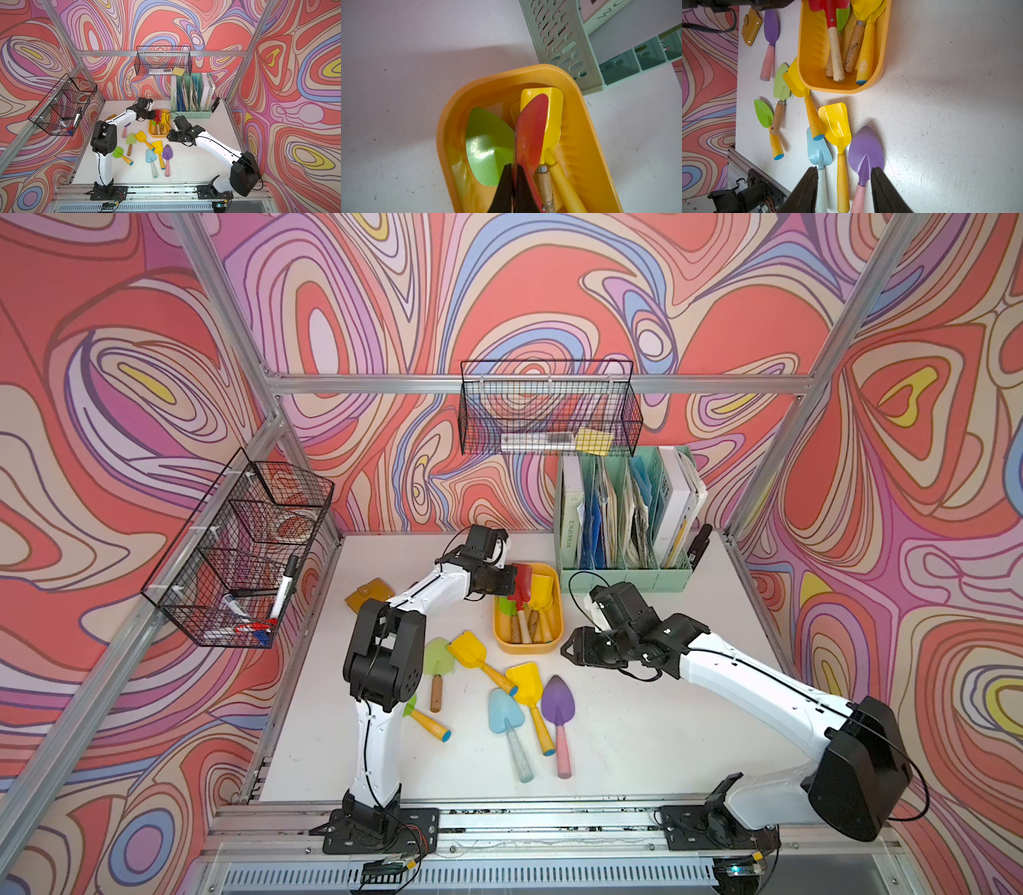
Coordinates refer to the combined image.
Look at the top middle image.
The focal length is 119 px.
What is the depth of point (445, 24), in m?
0.17
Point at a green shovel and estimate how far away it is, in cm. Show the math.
Location: (486, 147)
Opposite edges: (487, 186), (492, 112)
Size in the image = sqrt((492 - 487)^2 + (186 - 112)^2) = 74 px
Physical size: about 9.1 cm
Depth = focal length * physical size / size in the image = 119 * 9.1 / 74 = 14.6 cm
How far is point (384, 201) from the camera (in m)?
0.13
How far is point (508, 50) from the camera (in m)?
0.20
